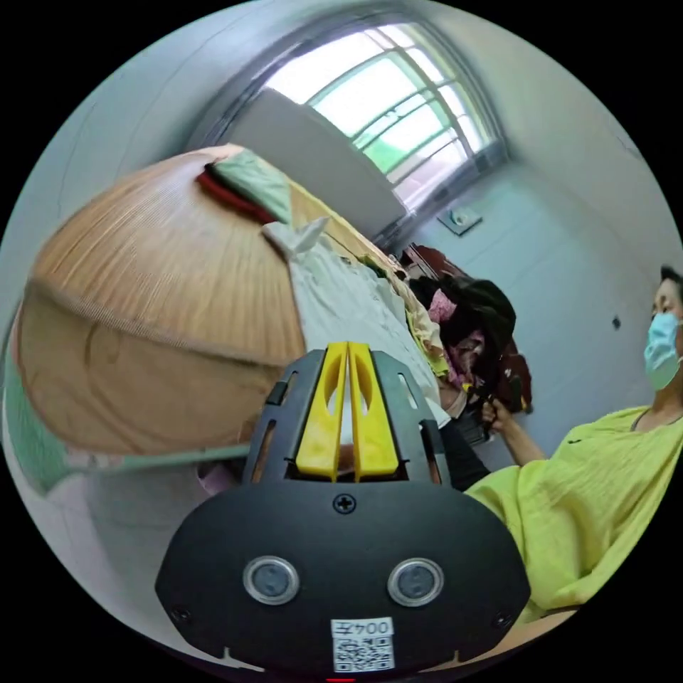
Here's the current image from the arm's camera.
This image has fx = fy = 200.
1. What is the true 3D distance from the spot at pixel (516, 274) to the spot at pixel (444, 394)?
194.3 centimetres.
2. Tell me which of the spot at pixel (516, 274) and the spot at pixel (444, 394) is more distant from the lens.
The spot at pixel (516, 274).
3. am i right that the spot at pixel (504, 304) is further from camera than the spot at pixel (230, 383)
Yes.
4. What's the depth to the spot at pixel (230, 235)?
35.6 centimetres.
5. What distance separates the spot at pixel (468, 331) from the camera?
107.6 centimetres.
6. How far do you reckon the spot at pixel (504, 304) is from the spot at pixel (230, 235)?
145.8 centimetres.
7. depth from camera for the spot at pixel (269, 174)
56.5 centimetres.
